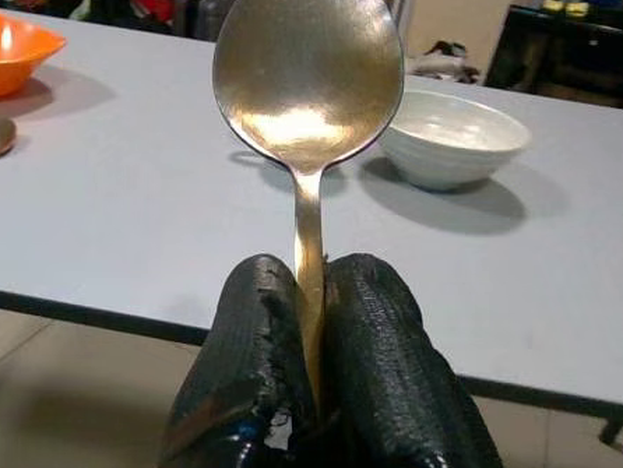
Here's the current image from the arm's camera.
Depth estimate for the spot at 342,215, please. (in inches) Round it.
19
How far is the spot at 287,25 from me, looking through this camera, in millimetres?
128
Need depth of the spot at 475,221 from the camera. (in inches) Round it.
20
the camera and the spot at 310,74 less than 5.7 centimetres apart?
No
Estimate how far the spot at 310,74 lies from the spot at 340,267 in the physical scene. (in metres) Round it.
0.05
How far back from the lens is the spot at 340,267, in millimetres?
98
